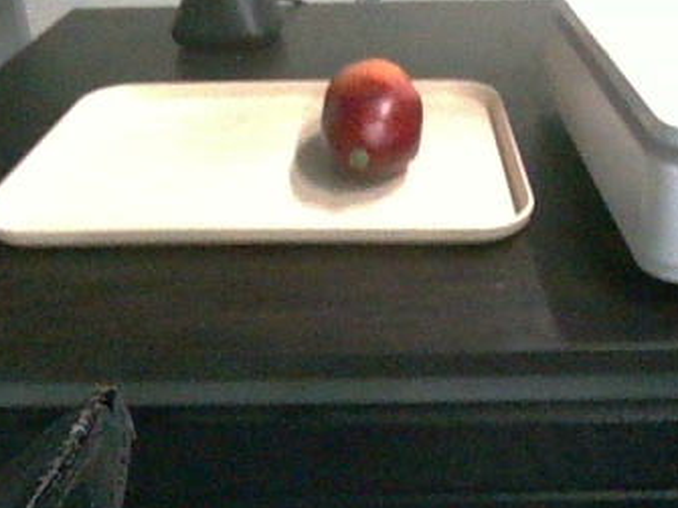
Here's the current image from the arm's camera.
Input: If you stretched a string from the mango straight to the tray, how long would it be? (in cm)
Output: about 13 centimeters
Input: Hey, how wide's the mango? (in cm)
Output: about 6 centimeters
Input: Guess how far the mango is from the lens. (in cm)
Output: about 46 centimeters
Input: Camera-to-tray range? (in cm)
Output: about 51 centimeters
